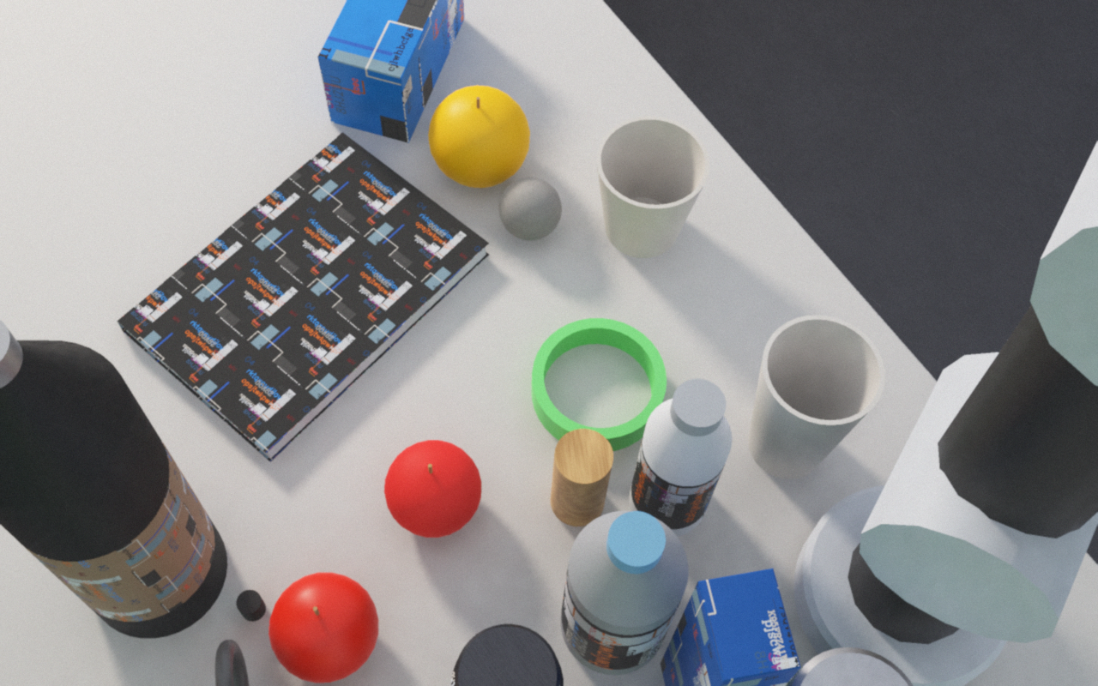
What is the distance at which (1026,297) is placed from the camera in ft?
5.514

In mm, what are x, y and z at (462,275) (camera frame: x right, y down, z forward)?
(-63, -49, 899)

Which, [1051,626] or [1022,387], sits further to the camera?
[1051,626]

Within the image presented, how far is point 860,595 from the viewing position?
0.746m

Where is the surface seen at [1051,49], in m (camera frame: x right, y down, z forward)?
(0.769, -0.450, 1.890)

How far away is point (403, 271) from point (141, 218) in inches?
8.11

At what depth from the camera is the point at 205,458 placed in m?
0.829

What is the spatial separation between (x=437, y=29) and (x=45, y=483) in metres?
0.511

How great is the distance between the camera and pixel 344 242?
2.928 ft

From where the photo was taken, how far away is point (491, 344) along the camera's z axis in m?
0.876

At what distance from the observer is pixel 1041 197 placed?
1760 mm

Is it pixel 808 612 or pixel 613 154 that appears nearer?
pixel 808 612

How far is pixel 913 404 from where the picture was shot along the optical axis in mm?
864

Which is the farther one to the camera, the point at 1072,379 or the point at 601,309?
the point at 601,309

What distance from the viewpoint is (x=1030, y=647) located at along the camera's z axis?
0.786 meters

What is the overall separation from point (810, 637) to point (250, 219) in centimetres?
48.7

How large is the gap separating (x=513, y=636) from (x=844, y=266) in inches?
45.60

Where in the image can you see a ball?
[530, 208]
